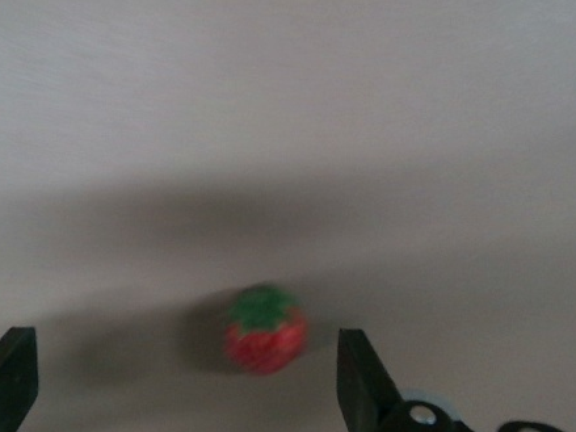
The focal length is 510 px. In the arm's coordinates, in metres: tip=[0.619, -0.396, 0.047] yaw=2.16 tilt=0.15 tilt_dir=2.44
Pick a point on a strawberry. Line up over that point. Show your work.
Strawberry: at (267, 324)
Going straight down, the gripper lands at: (178, 289)
Offset right in the picture ≈ 0.033 m
Offset up in the picture ≈ -0.010 m
Picture right, in the arm's axes = (cos(yaw), sin(yaw)) = (cos(2.16), sin(2.16)) = (-0.556, 0.831)
Picture up, in the arm's axes = (-sin(yaw), cos(yaw)) = (-0.831, -0.556)
Move = offset right · picture right + offset up · picture up = 0.033 · (-0.556, 0.831) + (-0.010) · (-0.831, -0.556) = (-0.010, 0.033) m
Target = tip + move = (0.619, -0.396) + (-0.010, 0.033) = (0.609, -0.363) m
Length of the move = √((-0.010)² + 0.033²) = 0.034 m
Lined up before moving (within 0.02 m)? 0.034 ≥ 0.02, so no
